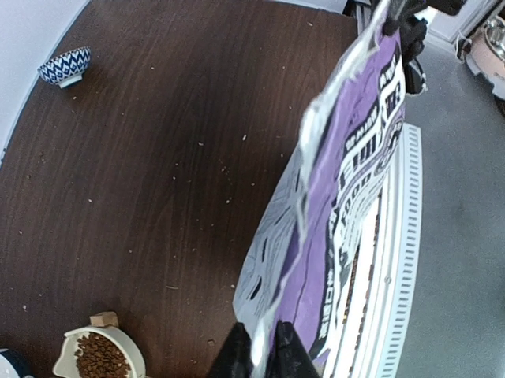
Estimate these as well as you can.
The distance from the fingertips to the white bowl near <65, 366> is 385 millimeters.
